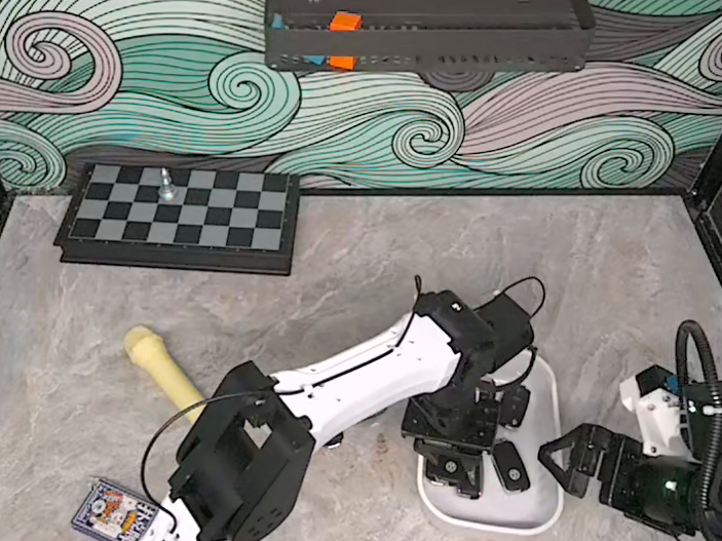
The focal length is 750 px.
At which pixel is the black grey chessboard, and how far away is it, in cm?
(121, 214), 115.5 cm
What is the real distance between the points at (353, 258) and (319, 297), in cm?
8.8
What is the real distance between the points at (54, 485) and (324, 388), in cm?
48.4
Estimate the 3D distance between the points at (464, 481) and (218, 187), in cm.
59.1
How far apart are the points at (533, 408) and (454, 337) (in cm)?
34.7
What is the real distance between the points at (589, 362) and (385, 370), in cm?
50.8
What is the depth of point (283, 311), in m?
1.087
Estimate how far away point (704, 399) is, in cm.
59.6
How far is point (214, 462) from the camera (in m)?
0.603
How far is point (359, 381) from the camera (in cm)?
62.2
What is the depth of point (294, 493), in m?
0.584
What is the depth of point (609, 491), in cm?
66.2
